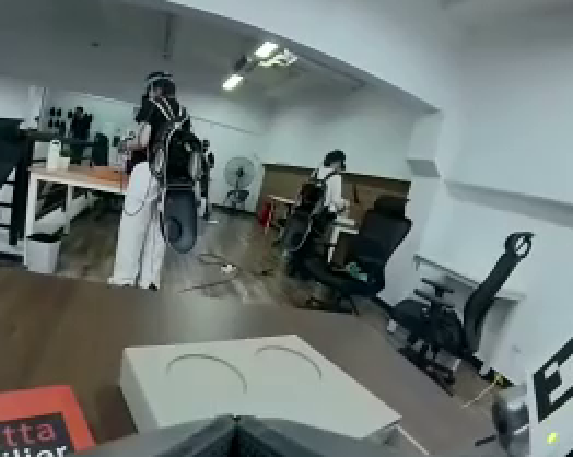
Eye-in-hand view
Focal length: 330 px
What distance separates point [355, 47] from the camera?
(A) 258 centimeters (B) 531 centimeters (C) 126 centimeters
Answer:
(A)
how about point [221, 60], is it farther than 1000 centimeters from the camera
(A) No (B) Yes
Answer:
(A)
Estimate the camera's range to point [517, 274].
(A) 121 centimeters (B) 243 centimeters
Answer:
(B)
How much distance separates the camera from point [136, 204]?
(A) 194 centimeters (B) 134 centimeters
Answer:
(A)
